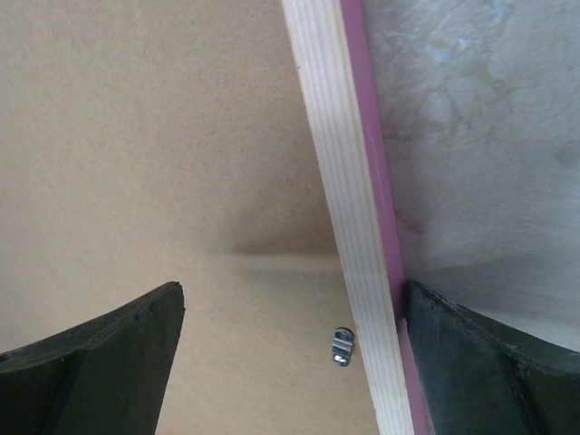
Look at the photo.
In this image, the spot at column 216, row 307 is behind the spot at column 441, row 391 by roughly 95mm.
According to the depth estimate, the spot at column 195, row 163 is 165mm from the camera.
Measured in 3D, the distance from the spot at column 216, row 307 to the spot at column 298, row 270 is 60mm.
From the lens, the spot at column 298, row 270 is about 168mm away.
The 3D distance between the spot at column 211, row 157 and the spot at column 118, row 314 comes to 75mm.
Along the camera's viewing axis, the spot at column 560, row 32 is 96mm out.
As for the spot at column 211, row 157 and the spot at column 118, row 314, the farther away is the spot at column 211, row 157.
